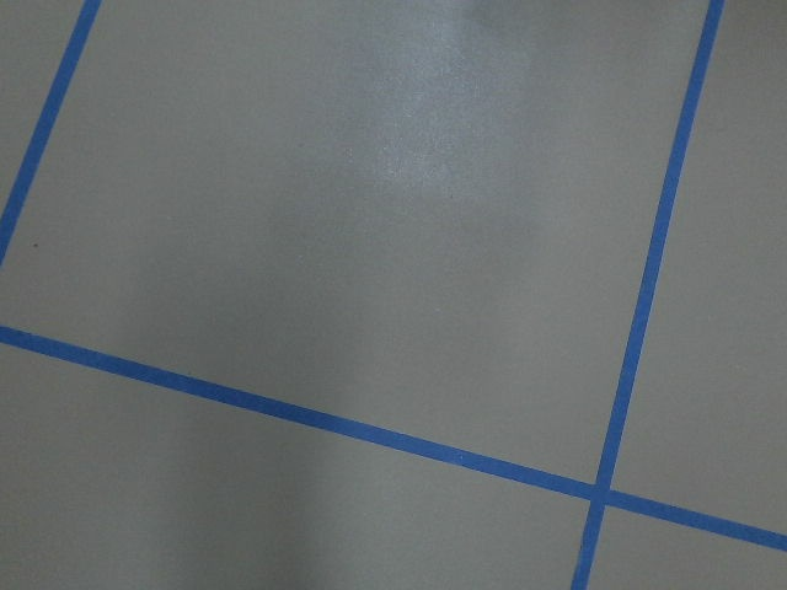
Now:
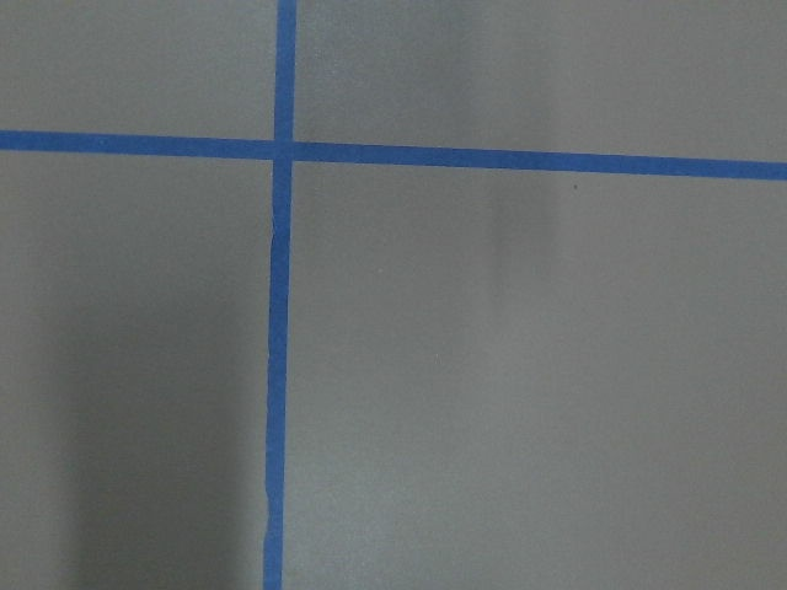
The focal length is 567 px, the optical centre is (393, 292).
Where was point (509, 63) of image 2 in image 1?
out of view
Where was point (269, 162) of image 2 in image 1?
[587, 502]
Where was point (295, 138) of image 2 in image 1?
[612, 487]
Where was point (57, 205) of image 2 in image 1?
[413, 501]
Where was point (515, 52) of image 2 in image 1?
out of view
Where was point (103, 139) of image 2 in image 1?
[463, 454]
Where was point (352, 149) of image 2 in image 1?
[654, 505]
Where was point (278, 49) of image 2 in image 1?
[613, 411]
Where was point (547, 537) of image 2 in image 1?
out of view
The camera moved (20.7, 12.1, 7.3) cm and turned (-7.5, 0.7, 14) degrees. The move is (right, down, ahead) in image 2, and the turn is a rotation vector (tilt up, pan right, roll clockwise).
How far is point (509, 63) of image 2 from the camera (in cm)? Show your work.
Same point in image 1: out of view, so can't triangulate
Estimated depth ~ 31.1 cm
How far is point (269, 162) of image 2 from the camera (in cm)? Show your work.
Same point in image 1: (587, 502)
Lens distortion: small
With the camera's turn undone = (587, 502) rotated by (7.5, -0.7, -14) degrees = (608, 372)
Parallax in x = 608 - 269 = 339 px
Pixels from centre = 608 - 393 = 215 px
Depth = (focal length * move right - pixels from centre * move ahead) / parallax = (567 * 20.7 - 215 * 7.3) / 339 = (11736.9 - 1569.5) / 339 = 10167.4 / 339 = 30.0 cm
